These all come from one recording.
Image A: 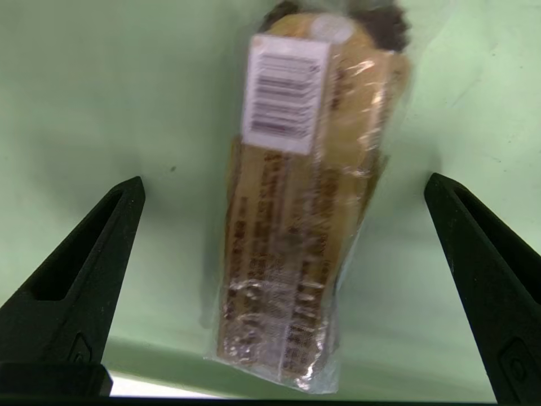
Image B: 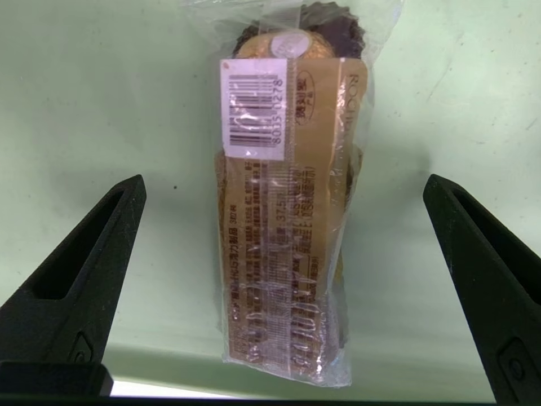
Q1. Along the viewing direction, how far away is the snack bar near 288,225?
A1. 10.2 centimeters.

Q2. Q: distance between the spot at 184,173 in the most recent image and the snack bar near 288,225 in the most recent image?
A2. 5.0 centimeters.

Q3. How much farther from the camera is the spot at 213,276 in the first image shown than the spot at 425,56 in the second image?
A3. 2.2 centimeters.

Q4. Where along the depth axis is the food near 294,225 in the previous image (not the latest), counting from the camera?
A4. 9.5 centimeters.

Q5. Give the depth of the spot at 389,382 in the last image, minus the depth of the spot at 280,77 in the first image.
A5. 8.2 centimeters.

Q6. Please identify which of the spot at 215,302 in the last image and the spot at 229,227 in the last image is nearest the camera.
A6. The spot at 229,227 in the last image.

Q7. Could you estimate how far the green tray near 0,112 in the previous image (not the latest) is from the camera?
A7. 11.3 centimeters.

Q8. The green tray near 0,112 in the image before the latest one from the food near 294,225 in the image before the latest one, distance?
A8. 10.2 centimeters.

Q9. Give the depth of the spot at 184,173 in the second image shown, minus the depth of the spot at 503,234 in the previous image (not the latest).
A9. 4.1 centimeters.

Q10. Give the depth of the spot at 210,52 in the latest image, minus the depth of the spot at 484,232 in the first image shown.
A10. 2.3 centimeters.

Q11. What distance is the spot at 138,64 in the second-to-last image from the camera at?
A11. 10.9 centimeters.

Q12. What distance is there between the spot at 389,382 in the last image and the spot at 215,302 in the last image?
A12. 8.6 centimeters.

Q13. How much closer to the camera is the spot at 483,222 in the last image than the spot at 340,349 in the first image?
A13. 5.9 centimeters.

